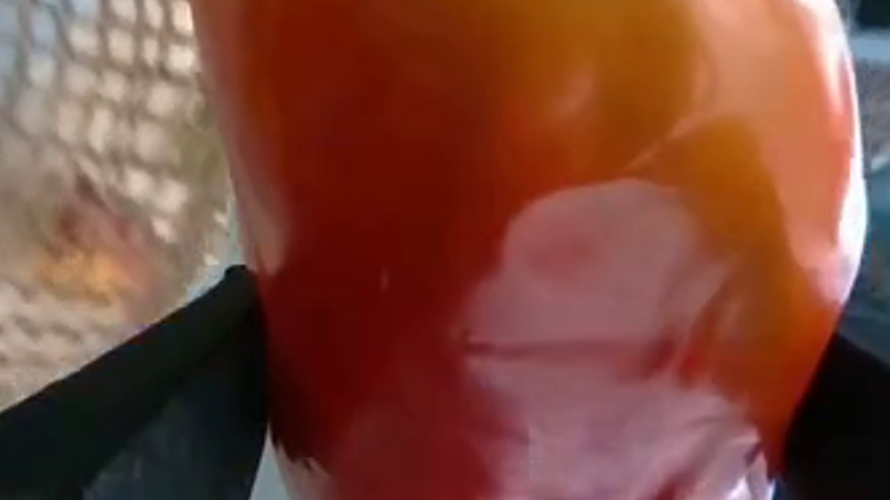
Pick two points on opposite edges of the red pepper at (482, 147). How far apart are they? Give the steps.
Real span ≈ 5.8 cm
Opposite edges: (239, 194), (851, 77)
Apparent span = √((851 − 239)² + (194 − 77)²) = 623 px
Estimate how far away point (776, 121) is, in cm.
7.4
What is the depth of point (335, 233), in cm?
7.8
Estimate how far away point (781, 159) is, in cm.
7.5
